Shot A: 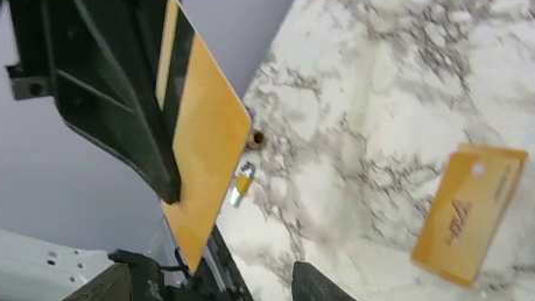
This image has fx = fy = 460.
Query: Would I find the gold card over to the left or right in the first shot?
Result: right
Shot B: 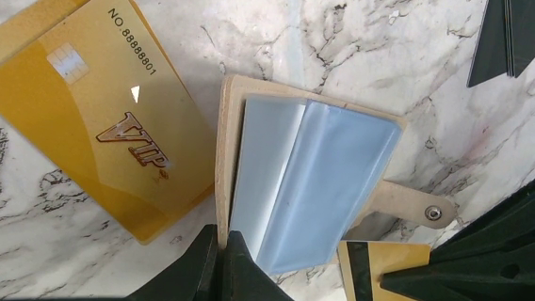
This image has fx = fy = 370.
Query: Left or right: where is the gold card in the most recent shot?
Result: left
